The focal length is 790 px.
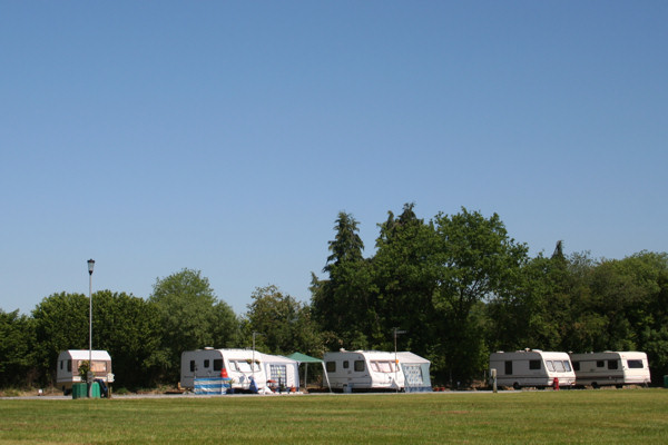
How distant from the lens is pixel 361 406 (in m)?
25.9

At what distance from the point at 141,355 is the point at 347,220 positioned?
1034 inches

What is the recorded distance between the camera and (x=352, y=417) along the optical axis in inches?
774

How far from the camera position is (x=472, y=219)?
62.4 metres

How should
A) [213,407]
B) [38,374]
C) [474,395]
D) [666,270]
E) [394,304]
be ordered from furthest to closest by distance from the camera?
[666,270]
[394,304]
[38,374]
[474,395]
[213,407]

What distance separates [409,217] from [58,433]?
218 feet

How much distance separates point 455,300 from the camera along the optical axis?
203 ft

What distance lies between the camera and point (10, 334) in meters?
53.2

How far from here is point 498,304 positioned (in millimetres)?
64438

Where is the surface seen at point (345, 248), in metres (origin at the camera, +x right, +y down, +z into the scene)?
(1.11, 2.49, 75.44)

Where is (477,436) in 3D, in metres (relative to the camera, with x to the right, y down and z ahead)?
(2.53, 3.79, 14.03)

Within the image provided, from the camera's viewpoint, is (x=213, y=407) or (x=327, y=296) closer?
(x=213, y=407)

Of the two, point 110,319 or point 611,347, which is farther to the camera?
point 611,347

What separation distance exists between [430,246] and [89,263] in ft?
109

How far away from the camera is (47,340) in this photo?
5422 centimetres

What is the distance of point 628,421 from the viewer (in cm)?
1819

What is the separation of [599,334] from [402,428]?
53991mm

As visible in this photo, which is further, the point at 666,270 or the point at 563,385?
the point at 666,270

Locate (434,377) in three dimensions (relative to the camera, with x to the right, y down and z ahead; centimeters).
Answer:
(789, 1216, 6206)

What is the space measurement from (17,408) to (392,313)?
43396 millimetres

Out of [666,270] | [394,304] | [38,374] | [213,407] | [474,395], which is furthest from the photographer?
[666,270]

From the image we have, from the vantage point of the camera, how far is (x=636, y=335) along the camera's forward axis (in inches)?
2584

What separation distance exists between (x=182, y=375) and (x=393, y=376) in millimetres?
13266
